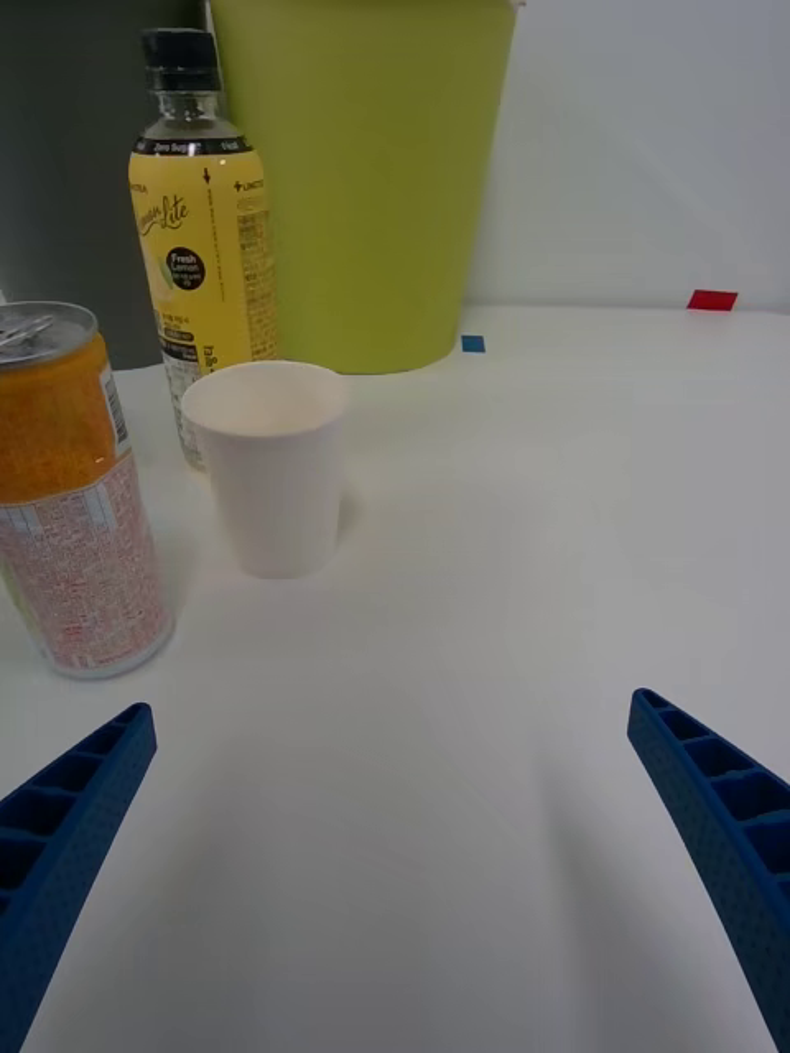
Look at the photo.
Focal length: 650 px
A grasp on the pale paper cup seen at [267, 466] requires a jaw opening of about 0.058 m.
The Euclidean distance from the green bin seen at [364, 173] to the orange can seen at [71, 494] measures 0.293 m.
The estimate for the length of the pale paper cup seen at [267, 466] is 0.101 m.
Measured point to point, the pale paper cup seen at [267, 466] and the yellow bottle seen at [201, 231] are 0.121 m apart.
